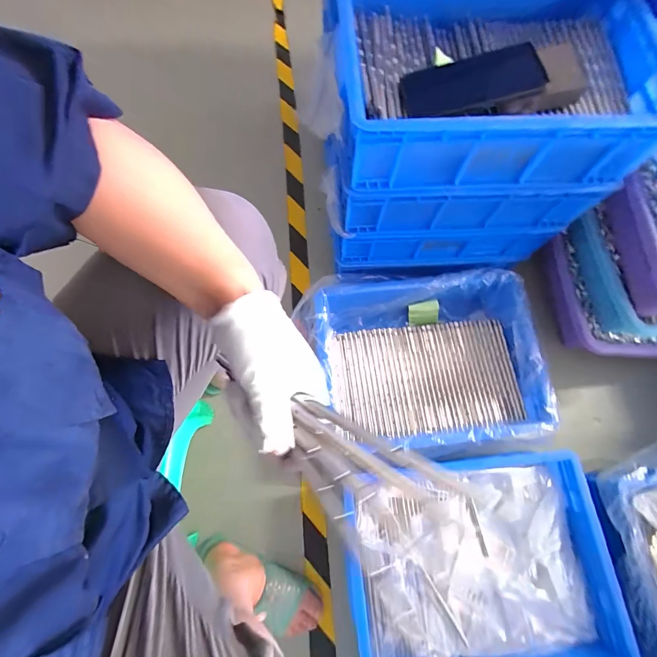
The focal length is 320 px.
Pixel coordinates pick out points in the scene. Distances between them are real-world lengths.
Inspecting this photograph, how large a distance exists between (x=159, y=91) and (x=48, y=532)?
61.92 inches

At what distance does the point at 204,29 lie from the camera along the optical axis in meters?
1.120

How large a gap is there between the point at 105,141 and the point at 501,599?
0.777m

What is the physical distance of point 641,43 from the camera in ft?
1.447

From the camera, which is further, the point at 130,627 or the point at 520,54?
the point at 520,54

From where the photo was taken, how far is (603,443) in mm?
675

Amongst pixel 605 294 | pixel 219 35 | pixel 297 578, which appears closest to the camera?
pixel 297 578

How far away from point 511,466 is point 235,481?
505 millimetres

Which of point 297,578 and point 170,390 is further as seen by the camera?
point 297,578

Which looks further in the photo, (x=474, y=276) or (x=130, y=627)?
(x=474, y=276)

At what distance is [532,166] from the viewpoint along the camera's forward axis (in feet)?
1.392

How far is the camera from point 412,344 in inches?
26.04

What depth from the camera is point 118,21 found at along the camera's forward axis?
43.30 inches

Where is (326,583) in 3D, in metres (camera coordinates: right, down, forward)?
(-0.004, 0.459, 0.581)

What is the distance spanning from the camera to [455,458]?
56.6cm

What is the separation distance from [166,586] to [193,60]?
152.6 centimetres

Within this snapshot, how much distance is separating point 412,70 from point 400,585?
29.32 inches

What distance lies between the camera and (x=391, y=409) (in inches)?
24.39

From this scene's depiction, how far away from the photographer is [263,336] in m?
0.230

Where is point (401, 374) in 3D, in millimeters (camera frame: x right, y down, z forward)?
(147, 92, 645)

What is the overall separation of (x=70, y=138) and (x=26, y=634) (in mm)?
274

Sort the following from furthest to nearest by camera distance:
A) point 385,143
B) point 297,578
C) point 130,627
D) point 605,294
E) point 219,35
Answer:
point 219,35 → point 605,294 → point 297,578 → point 385,143 → point 130,627

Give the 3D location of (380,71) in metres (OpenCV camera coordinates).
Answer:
(0.067, -0.334, 0.420)
